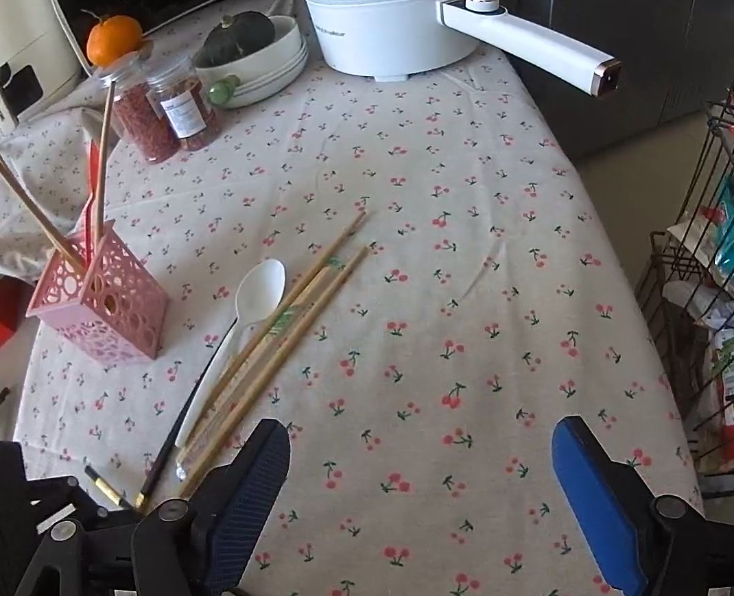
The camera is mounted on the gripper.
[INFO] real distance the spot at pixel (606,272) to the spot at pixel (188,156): 19 inches
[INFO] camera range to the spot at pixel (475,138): 15 inches
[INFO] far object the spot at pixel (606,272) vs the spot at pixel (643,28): The spot at pixel (643,28)
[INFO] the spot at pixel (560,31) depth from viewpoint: 18 inches
